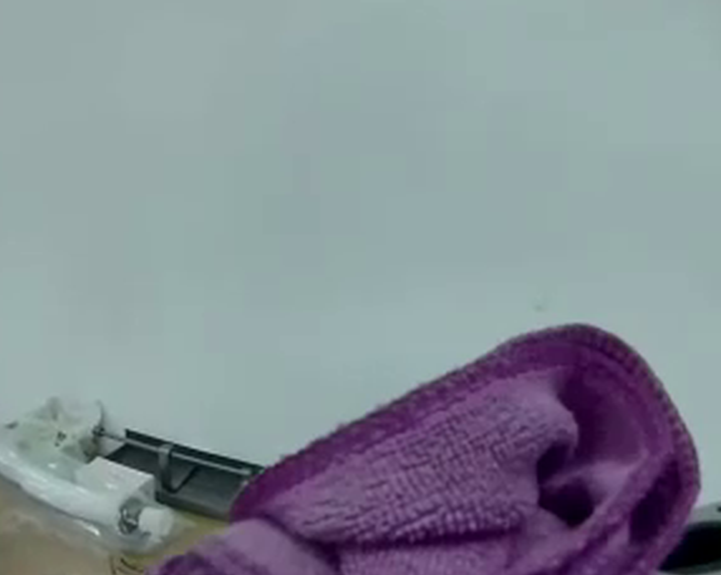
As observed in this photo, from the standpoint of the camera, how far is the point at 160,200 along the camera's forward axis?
0.690m

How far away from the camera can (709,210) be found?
0.557m

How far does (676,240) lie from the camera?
1.838ft

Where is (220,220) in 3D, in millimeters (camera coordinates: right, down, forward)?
(-246, -120, 666)

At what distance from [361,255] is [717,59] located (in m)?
0.913

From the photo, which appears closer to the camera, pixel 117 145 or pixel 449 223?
pixel 449 223

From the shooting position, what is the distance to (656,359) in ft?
1.791

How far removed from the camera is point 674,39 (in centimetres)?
60.6

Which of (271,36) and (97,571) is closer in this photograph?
(97,571)

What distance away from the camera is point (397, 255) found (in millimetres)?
616

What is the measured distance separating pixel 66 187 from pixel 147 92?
10.29 inches

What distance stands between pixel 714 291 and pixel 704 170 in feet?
0.790

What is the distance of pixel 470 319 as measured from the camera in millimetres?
592

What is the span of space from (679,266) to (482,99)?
465 mm

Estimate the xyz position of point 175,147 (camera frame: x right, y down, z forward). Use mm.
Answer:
(-355, -273, 701)

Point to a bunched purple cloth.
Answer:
[457,518]

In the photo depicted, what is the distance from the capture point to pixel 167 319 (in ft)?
2.161

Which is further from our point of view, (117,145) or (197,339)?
(117,145)
